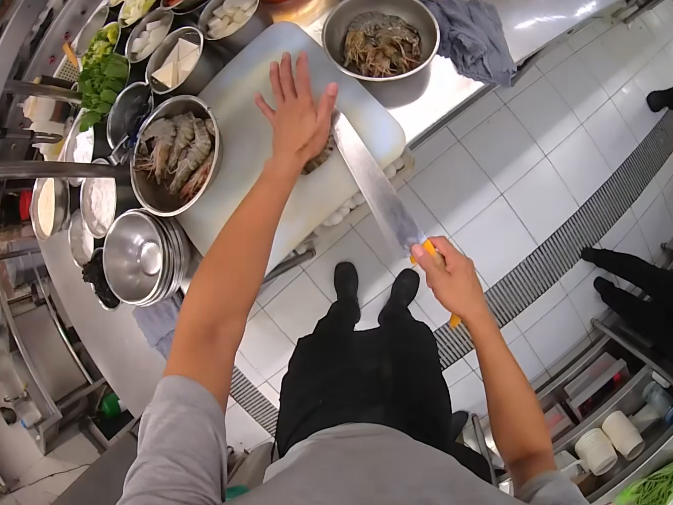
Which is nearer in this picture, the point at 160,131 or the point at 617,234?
the point at 160,131

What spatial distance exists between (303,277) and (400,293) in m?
0.427

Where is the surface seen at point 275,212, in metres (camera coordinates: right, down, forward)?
(-0.077, -0.050, 0.380)

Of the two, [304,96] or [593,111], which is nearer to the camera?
[304,96]

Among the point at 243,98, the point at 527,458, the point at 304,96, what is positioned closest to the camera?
the point at 527,458

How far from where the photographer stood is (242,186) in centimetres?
47.1

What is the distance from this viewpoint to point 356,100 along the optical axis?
436 mm

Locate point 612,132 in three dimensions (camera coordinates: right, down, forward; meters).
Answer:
(1.313, -0.611, 0.964)

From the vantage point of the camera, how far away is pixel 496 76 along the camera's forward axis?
1.295 ft

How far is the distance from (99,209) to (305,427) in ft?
2.023

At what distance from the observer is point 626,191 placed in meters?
0.993

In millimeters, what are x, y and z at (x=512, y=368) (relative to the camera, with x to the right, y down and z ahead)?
(238, 160, 352)

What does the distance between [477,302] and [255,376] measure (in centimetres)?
142.3

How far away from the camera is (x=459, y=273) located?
40.5cm

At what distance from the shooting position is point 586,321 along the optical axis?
44.14 inches

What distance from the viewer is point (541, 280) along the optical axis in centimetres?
117.9

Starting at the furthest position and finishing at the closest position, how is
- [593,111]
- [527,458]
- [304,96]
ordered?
[593,111] → [304,96] → [527,458]

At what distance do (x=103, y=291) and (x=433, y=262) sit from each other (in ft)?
2.084

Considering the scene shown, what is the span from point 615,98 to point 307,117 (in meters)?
1.624

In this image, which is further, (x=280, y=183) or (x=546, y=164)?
(x=546, y=164)

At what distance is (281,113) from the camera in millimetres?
424

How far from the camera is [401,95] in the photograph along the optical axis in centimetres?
45.8

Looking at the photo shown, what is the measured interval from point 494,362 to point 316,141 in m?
0.395
